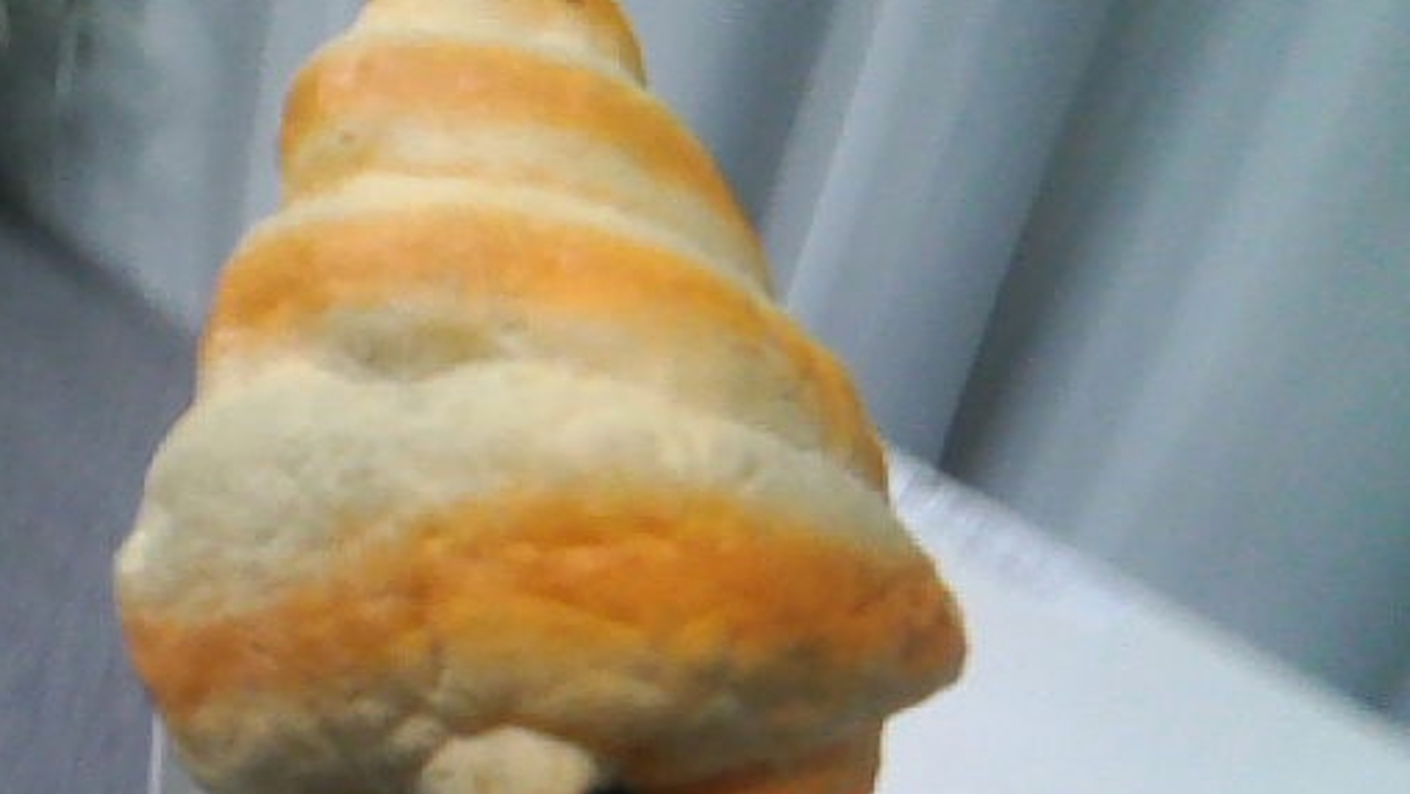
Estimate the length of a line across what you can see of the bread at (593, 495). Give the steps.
True size ≈ 6.6 cm
Edges: (180, 752), (824, 353)
Size in pixels = √((824 - 180)² + (752 - 353)²) = 758 px
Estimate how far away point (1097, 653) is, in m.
0.349
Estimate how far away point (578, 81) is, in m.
0.135
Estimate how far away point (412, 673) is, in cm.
10.0
